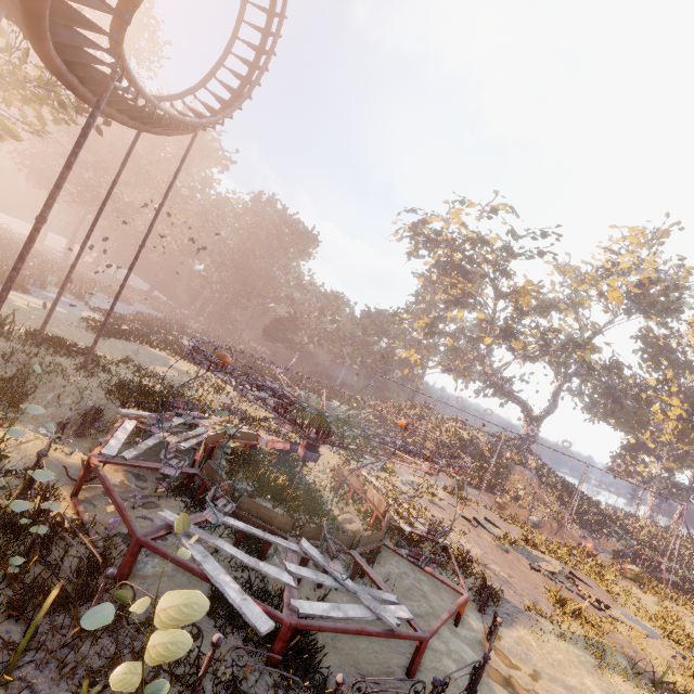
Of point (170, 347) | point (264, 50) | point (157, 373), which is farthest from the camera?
point (170, 347)

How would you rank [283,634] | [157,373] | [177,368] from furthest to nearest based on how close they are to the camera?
1. [177,368]
2. [157,373]
3. [283,634]

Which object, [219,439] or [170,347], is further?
[170,347]

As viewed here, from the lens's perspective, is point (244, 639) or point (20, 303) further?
point (20, 303)

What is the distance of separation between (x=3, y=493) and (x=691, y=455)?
74.0 meters

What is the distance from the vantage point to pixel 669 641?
50.4 feet

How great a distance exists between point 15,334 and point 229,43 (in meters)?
17.3

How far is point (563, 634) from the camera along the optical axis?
10.9m

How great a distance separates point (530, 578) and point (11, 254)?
51848 mm

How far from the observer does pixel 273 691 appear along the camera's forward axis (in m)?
5.63

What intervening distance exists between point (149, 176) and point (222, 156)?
68.5ft

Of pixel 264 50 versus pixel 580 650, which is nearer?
pixel 580 650

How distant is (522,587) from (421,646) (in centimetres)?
908

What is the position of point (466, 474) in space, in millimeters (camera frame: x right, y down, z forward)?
(3456, 3675, 10008)

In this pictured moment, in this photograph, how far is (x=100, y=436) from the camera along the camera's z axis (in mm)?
11820

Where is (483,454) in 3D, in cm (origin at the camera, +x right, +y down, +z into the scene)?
(1371, 1087, 3497)

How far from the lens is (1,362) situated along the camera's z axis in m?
12.3

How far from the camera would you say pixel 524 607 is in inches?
456

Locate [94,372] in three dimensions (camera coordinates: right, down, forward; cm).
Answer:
(-1045, 106, 1438)

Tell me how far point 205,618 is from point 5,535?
413cm

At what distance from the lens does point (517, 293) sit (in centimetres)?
3416

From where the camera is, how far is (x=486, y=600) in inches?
420

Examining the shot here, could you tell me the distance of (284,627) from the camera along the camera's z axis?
599 cm
